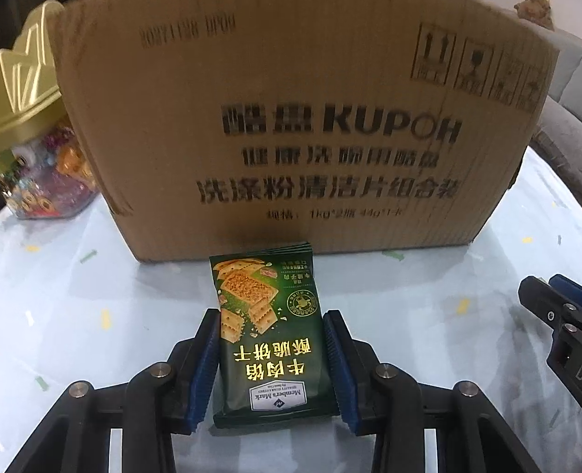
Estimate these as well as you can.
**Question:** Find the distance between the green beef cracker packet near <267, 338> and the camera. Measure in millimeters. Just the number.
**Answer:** 103

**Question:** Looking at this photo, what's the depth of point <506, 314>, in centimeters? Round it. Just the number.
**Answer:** 14

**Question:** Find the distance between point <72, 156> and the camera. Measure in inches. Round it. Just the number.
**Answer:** 7

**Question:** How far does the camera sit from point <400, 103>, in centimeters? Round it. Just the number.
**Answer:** 10

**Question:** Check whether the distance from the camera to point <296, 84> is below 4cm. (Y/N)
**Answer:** N

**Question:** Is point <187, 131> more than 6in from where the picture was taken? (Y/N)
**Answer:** N

